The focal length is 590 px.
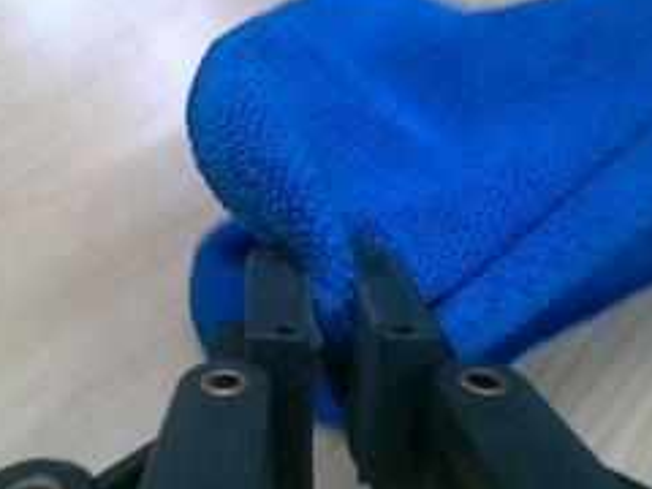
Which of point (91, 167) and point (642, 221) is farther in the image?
point (91, 167)

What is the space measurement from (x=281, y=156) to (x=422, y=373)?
1.70 inches

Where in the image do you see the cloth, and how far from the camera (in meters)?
(495, 104), 0.140 meters

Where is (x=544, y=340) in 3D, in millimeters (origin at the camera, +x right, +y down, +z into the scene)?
(56, 25, 161)

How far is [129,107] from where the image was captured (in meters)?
0.22

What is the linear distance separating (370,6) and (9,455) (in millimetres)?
146

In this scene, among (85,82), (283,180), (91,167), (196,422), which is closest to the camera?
(196,422)

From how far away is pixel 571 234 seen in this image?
0.357 ft

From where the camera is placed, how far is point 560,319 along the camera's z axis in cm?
16.1

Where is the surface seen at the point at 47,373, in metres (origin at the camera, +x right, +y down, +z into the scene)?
(-0.075, 0.035, 0.151)

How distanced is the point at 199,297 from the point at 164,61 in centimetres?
12.5

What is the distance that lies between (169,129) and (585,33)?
0.13 m

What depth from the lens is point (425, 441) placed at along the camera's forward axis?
0.251 feet

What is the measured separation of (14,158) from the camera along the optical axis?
199 millimetres

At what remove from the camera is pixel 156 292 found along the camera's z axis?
0.553 feet

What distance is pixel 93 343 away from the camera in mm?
157

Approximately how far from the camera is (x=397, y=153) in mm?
119

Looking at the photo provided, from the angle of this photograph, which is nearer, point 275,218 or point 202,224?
point 275,218
